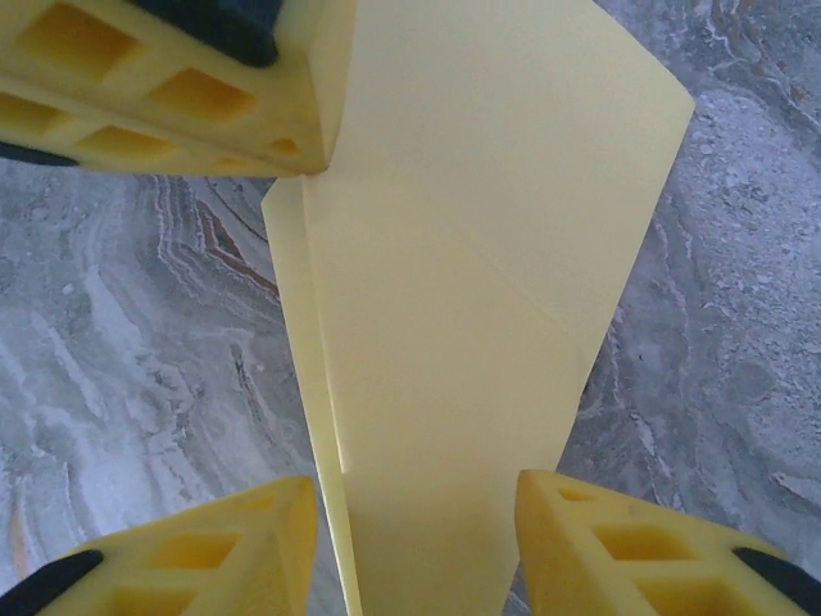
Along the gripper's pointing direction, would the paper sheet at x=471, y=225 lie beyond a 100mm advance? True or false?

False.

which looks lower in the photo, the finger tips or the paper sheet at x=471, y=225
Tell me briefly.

In the photo, the finger tips appear lower than the paper sheet at x=471, y=225.

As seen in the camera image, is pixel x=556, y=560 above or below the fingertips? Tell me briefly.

Pixel x=556, y=560 appears below the fingertips in the camera image.

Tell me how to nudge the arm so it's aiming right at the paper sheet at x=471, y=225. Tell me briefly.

That's 14mm right and 38mm up.

